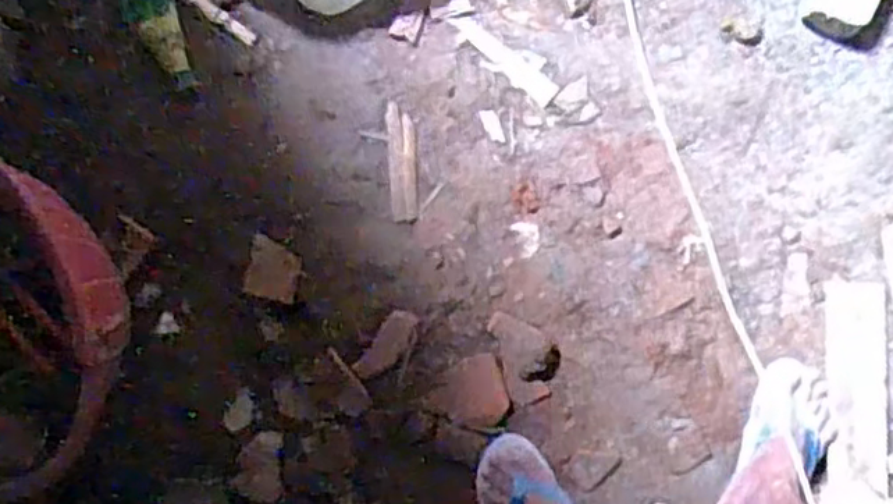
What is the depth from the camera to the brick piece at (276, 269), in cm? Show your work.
Opposite edges: (270, 238), (256, 297)
Physical size across the view ~ 7.4 cm
Size in pixels = sqrt((270 - 256)**2 + (297 - 238)**2) = 61 px
Focal length ~ 870 px
Depth = focal length * physical size / size in pixels = 870 * 7.4 / 61 = 105.5 cm
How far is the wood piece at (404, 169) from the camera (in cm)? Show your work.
Opposite edges: (394, 100), (403, 222)
Physical size across the view ~ 15.2 cm
Size in pixels = sqrt((403 - 394)**2 + (222 - 100)**2) = 122 px
Depth = focal length * physical size / size in pixels = 870 * 15.2 / 122 = 108.4 cm
